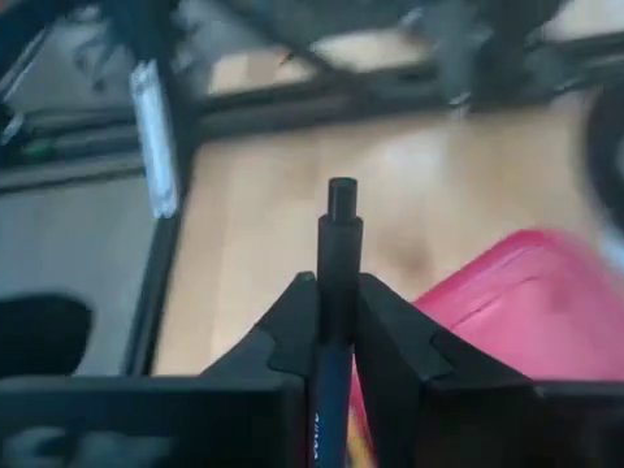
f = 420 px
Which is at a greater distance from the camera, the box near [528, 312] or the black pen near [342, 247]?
The box
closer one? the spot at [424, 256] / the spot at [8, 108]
The spot at [424, 256]
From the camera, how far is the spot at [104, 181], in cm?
46.0 cm
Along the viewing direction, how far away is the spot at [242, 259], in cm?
37.6 cm
